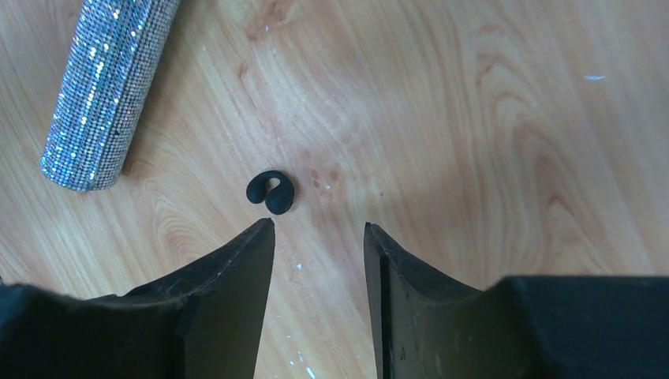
Give me the range from the camera to the surface at (262,23). Use millimeters.
Answer: 182 mm
How far does the surface at (196,249) lie from the point of view of this shot, in millimeters?
Answer: 216 mm
Say the depth of the surface at (563,142). Use millimeters.
Answer: 157 mm
